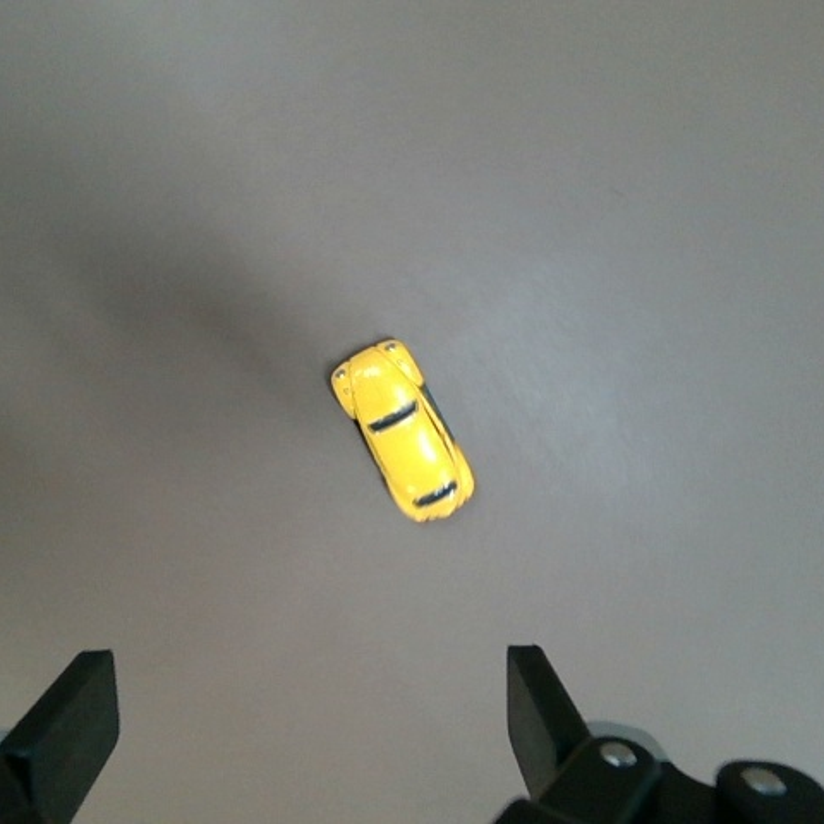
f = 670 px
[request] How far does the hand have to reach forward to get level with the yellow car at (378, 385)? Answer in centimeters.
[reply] 18.0 centimeters.
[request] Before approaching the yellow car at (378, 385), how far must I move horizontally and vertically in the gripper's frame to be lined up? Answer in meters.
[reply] Right 0.023 meters; up 0.054 meters.
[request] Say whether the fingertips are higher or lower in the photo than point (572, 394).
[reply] Lower.
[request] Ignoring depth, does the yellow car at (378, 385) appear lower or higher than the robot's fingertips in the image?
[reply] Higher.
